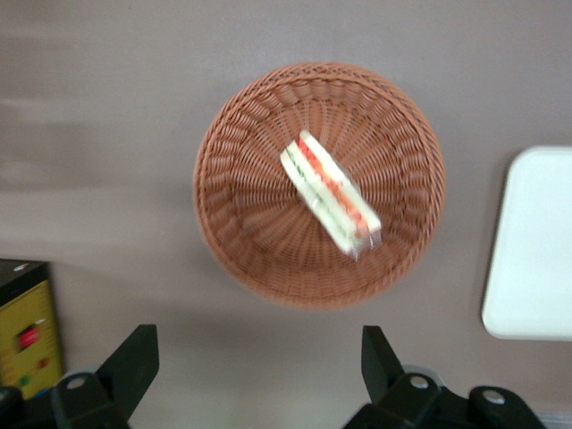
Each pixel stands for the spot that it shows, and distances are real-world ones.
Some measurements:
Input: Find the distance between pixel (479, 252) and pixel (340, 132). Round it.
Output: roughly 26 centimeters
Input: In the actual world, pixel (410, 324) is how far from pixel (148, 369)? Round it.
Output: They're about 45 centimeters apart.
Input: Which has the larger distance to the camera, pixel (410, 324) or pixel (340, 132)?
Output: It's pixel (410, 324).
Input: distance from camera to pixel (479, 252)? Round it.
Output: The depth is 48 centimeters.
